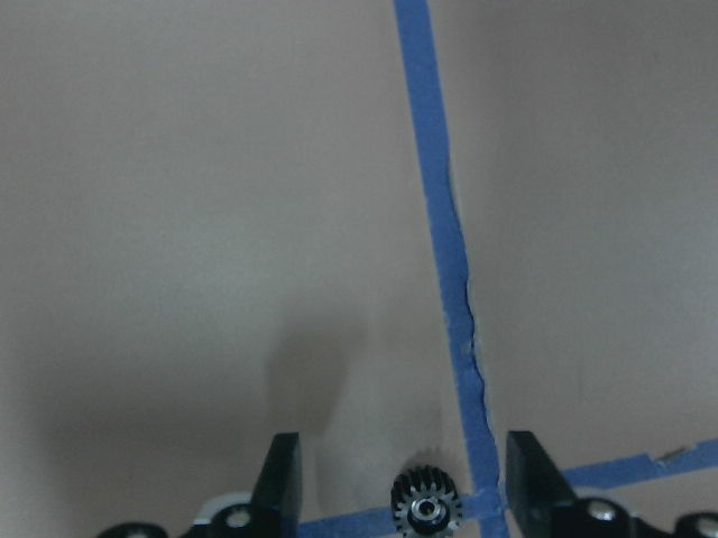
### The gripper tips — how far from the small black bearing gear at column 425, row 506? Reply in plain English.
About 1.9 centimeters from the small black bearing gear at column 425, row 506.

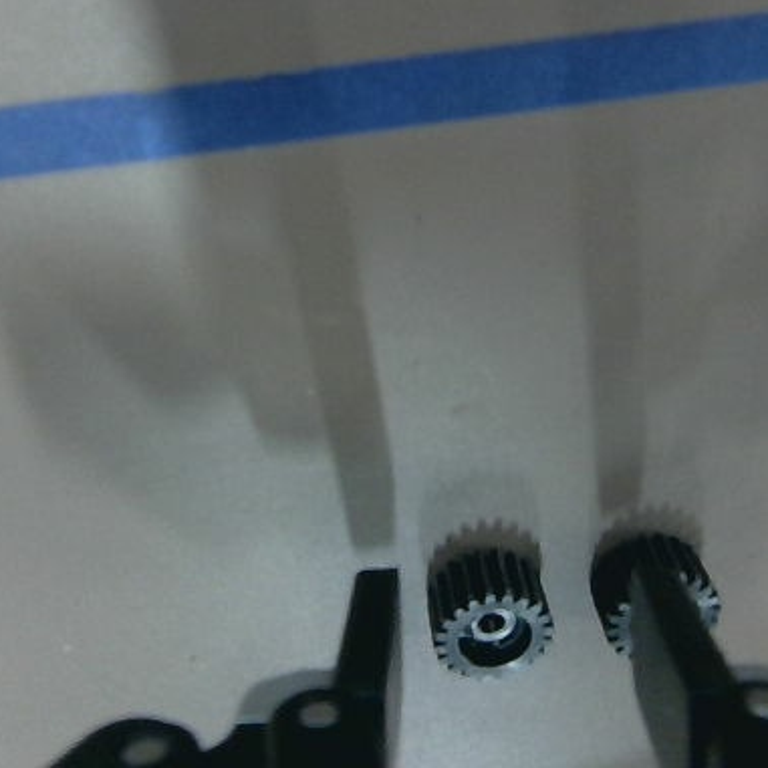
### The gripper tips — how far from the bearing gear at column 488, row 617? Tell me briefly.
About 1.0 centimeters from the bearing gear at column 488, row 617.

